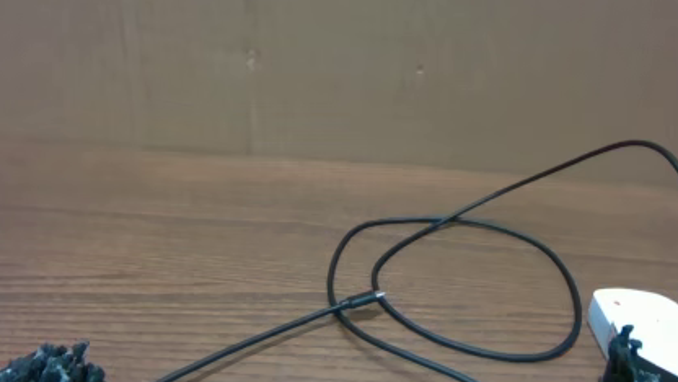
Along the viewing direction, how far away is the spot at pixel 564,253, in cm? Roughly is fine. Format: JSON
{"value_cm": 47}
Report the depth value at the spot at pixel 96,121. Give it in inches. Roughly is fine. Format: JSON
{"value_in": 26}
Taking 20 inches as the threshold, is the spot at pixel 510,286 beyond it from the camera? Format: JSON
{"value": false}
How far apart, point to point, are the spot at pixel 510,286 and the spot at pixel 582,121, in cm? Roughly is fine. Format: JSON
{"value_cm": 27}
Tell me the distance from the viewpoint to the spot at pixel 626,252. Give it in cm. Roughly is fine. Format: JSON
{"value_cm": 47}
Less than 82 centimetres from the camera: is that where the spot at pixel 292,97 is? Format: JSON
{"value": true}
